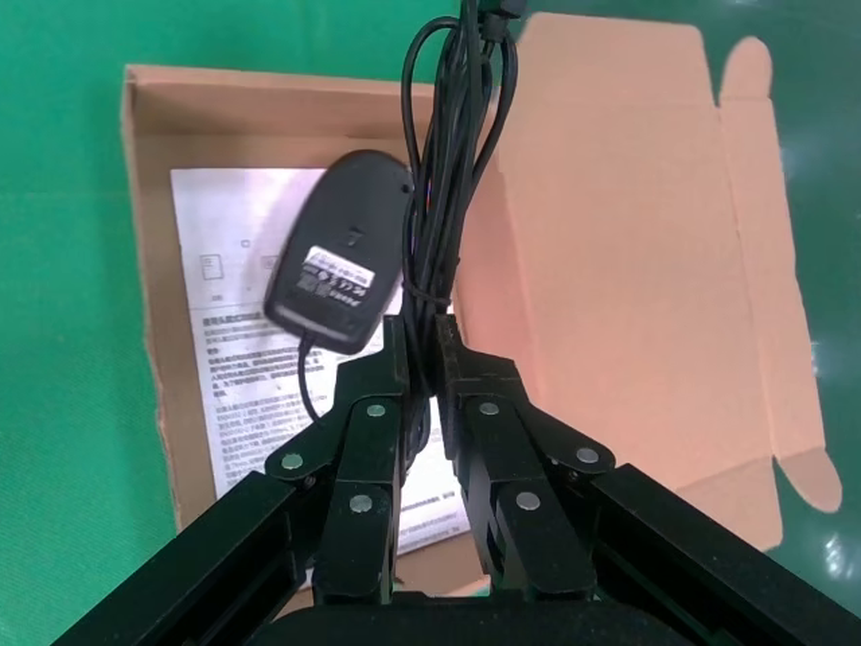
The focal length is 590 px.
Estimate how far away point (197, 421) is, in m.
0.272
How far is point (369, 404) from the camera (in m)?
0.116
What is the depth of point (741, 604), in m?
0.072
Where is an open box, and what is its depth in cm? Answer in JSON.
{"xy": [147, 244], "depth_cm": 26.9}
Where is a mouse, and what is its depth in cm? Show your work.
Pixel: (339, 255)
Edges: (308, 342), (388, 155)
Size in the image = √((388 − 308)² + (342 − 155)²) = 203 px
Real size ≈ 10.5 cm
Distance = focal length × real size / size in the image = 590 × 10.5 / 203 = 30.5 cm
